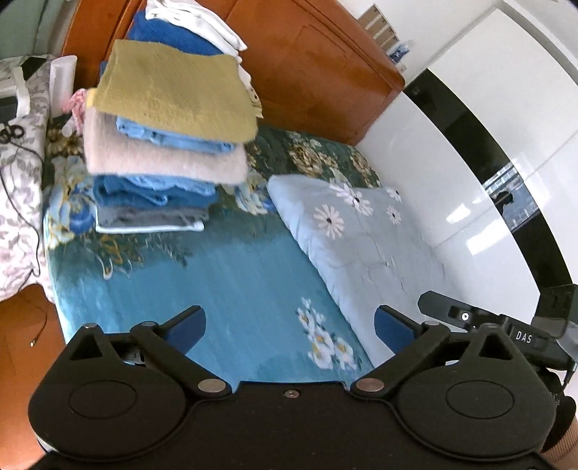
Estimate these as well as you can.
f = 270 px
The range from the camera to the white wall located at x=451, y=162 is 64.1 inches.
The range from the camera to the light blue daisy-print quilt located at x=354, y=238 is 36.7 inches.
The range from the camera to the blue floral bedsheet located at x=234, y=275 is 23.1 inches.
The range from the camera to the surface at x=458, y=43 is 52.9 inches.
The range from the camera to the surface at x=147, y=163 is 14.5 inches.
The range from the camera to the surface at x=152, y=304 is 16.6 inches.
